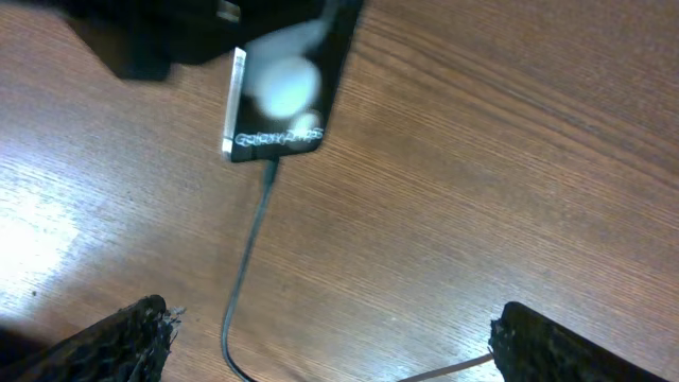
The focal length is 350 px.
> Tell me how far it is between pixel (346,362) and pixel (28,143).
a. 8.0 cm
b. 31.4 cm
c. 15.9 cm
b.
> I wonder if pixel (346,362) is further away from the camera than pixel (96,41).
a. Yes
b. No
a.
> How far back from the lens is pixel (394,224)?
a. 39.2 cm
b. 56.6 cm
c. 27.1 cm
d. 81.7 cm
c.
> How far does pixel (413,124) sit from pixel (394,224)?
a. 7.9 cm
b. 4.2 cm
a.
